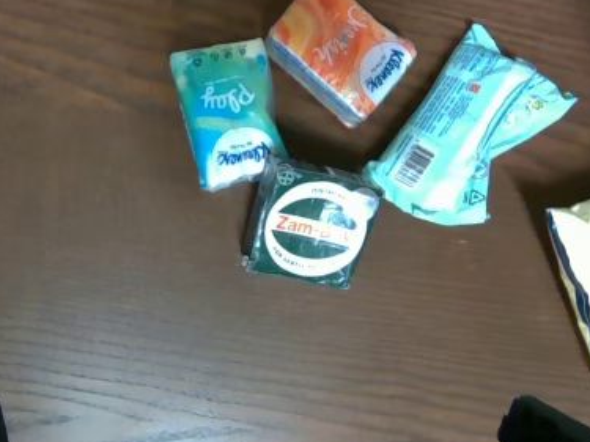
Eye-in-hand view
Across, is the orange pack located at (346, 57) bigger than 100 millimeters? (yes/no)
No
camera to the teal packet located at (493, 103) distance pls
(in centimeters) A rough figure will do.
Approximately 29 centimeters
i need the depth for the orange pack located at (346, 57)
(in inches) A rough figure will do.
Approximately 11 inches
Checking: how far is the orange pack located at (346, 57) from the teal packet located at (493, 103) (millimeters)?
Approximately 88 millimeters
